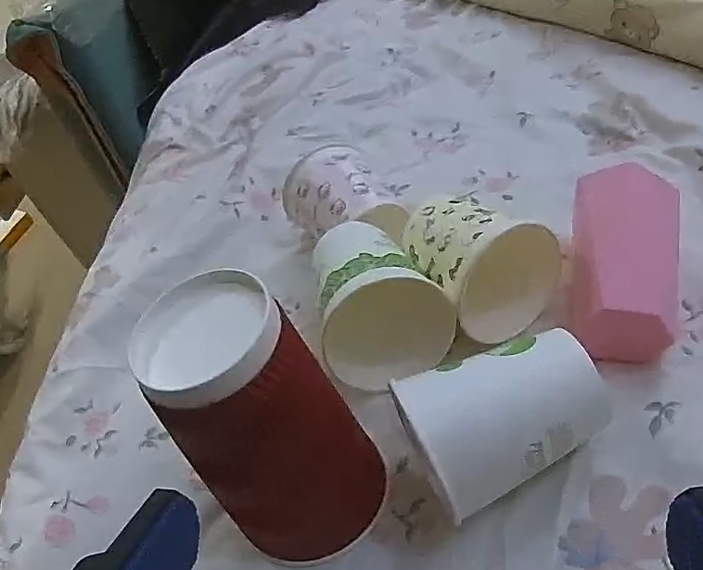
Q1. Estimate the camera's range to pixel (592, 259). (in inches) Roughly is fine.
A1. 11 inches.

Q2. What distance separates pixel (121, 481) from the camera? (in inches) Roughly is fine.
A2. 12 inches.

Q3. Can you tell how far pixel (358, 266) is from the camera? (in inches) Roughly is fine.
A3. 11 inches.

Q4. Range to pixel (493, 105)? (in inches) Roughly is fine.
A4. 19 inches.

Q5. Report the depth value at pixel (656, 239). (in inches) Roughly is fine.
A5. 10 inches.

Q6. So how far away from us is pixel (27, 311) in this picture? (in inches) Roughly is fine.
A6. 57 inches.

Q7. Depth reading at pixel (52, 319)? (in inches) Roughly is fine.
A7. 54 inches.

